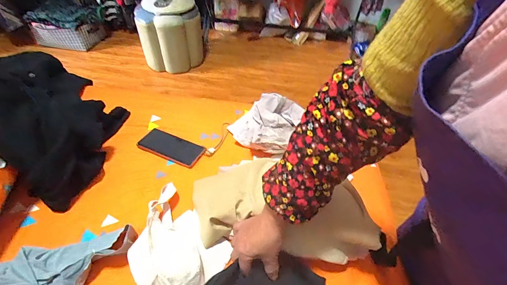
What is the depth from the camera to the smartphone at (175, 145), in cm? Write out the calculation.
Opposite edges: (143, 137), (199, 158)
Actual size across the view ≈ 15.3 cm
Size in the image = √((199 - 143)² + (158 - 137)²) = 60 px
Focal length ≈ 260 px
Distance = focal length × actual size / size in the image = 260 × 15.3 / 60 = 66.3 cm
